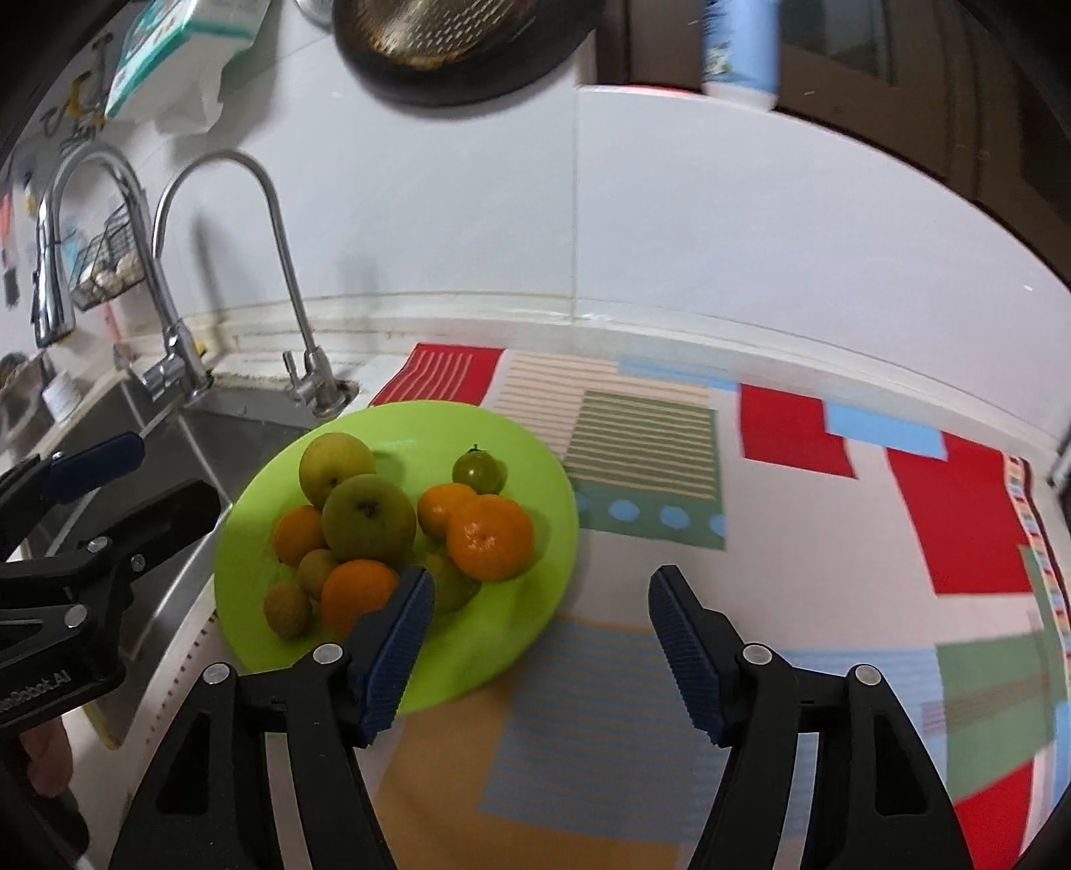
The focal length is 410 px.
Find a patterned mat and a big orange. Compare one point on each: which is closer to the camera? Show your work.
Patterned mat: pixel (803, 548), depth ≈ 21.4 cm
Big orange: pixel (490, 546), depth ≈ 17.9 cm
Depths: 17.9 < 21.4
Closer: big orange
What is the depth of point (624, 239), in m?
0.290
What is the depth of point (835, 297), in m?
0.263
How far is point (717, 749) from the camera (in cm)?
13.7
